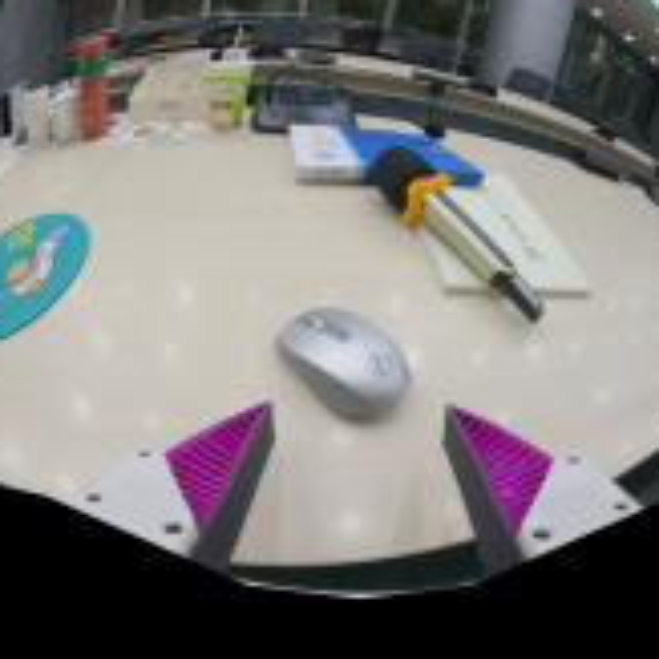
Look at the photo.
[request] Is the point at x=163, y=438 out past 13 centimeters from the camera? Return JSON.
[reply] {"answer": true}
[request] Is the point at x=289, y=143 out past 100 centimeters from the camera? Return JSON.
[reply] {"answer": false}
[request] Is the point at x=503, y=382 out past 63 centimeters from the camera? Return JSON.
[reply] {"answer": false}
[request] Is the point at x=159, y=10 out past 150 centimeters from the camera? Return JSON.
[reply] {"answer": true}
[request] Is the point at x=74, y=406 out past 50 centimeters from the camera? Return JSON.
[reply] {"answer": false}
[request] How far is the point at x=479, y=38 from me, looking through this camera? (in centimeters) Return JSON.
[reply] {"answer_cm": 382.6}
